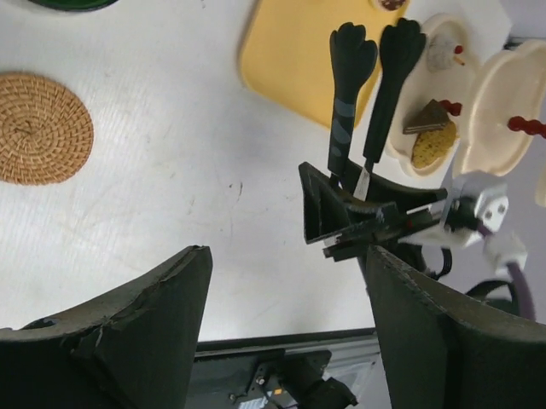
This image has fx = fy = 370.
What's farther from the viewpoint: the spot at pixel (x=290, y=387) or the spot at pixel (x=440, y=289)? The spot at pixel (x=290, y=387) is further away.
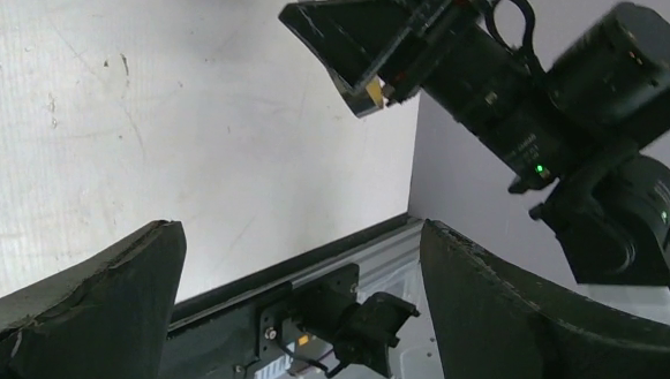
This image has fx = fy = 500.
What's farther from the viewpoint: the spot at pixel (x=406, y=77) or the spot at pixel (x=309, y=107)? The spot at pixel (x=309, y=107) is further away.
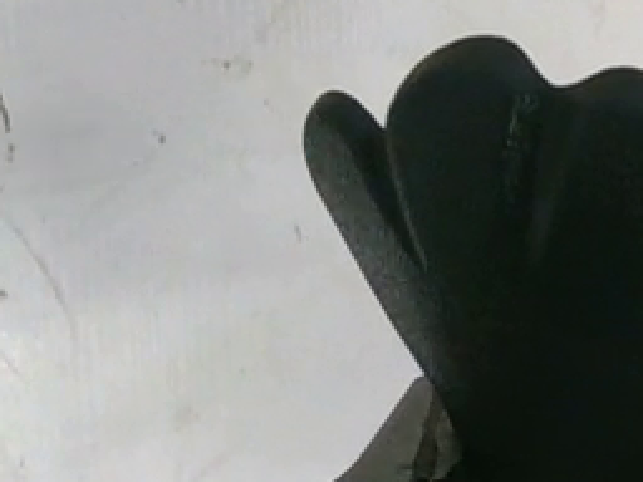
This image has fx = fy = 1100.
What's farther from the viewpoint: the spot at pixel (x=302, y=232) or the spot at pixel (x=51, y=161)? The spot at pixel (x=302, y=232) is further away.
